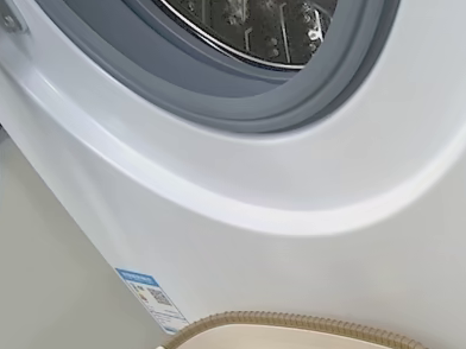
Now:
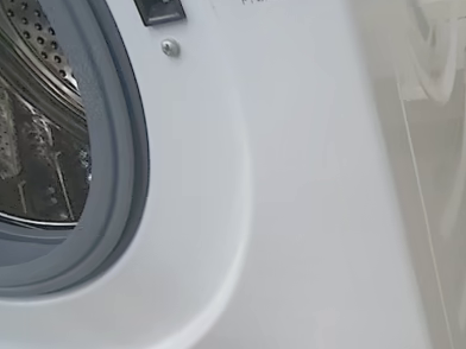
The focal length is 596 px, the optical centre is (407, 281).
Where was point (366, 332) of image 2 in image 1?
out of view
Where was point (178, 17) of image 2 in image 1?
out of view
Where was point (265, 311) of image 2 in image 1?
out of view
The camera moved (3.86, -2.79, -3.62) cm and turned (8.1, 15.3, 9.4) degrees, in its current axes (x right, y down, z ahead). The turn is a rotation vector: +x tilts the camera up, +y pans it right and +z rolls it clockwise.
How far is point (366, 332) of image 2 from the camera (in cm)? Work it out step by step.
Same point in image 1: out of view, so can't triangulate
Estimated depth ≈ 37.6 cm
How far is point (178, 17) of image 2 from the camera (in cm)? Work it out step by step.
Same point in image 1: out of view, so can't triangulate
Estimated depth ≈ 27.9 cm
